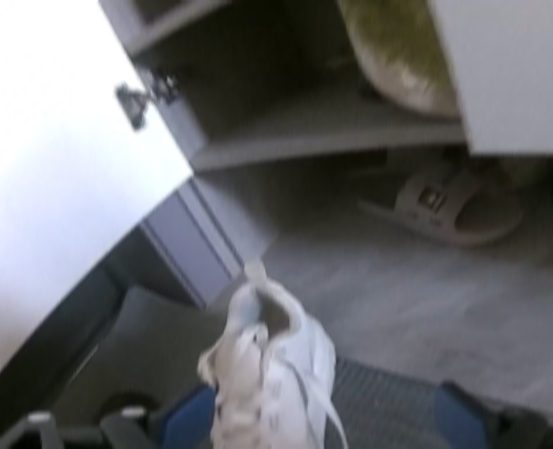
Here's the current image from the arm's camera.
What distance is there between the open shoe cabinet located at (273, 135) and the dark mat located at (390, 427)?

Looks like 31.0 centimeters.

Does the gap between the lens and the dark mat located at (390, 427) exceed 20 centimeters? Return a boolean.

true

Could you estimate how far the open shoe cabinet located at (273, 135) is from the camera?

Looks like 45.8 centimeters.

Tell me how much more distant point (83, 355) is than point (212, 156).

My estimate is 11.2 centimeters.

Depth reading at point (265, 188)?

Roughly 62.8 centimeters from the viewpoint.

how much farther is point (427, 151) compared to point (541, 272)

That's about 18.6 centimeters.

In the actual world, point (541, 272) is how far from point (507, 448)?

roughly 37.3 centimeters

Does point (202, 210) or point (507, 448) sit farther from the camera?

Point (202, 210) sits farther back.

